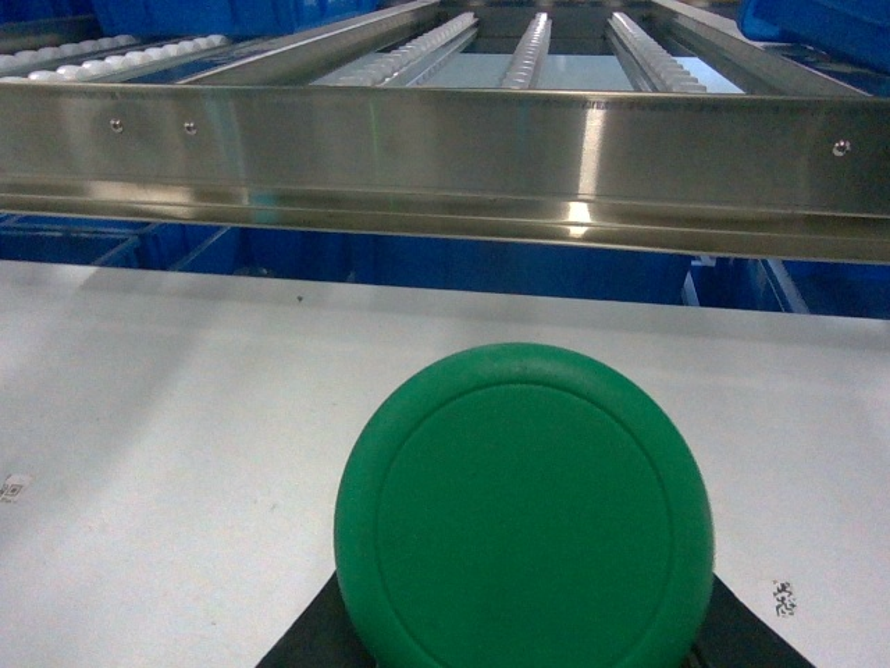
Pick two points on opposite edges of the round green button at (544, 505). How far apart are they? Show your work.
Physical size ≈ 4.4 cm
Edges: (337, 505), (707, 505)
Size in pixels = 707 - 337 = 370 px
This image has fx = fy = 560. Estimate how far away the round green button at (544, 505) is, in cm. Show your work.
Distance = focal length * physical size / size in pixels = 560 * 4.4 / 370 = 6.7 cm
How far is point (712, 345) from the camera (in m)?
0.425
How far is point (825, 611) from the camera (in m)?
0.282
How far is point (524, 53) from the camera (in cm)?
65.2
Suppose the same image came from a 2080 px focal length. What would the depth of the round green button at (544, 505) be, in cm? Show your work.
Distance = focal length * physical size / size in pixels = 2080 * 4.4 / 370 = 24.7 cm
